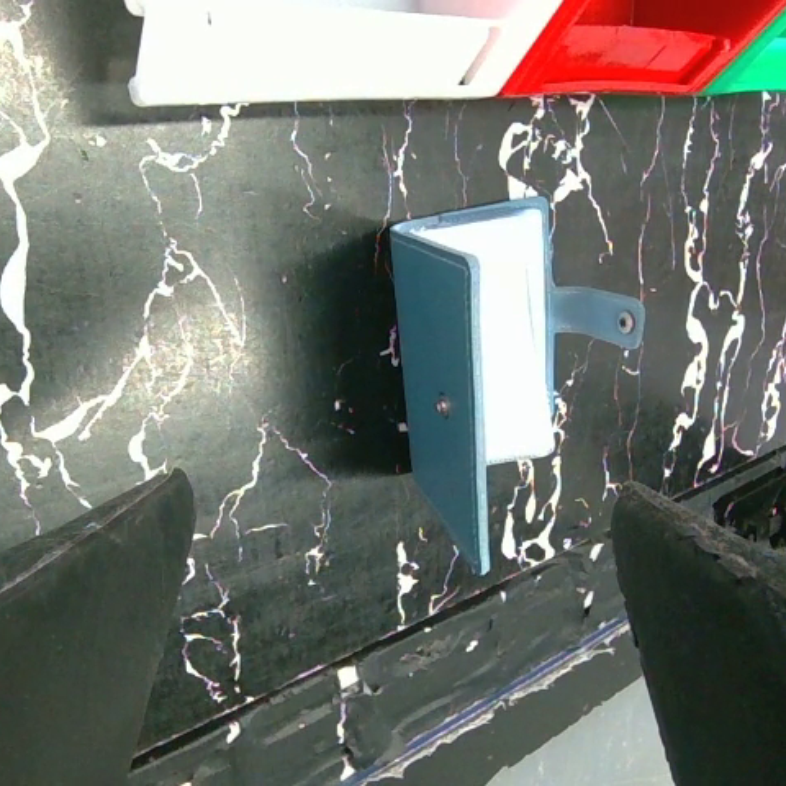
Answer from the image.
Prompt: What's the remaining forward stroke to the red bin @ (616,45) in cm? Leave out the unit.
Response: 17.5

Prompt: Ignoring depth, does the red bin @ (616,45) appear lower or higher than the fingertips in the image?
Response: higher

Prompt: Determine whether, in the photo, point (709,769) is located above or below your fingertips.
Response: below

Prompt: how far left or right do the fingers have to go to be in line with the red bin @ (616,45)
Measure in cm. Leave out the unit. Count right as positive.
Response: 7.6

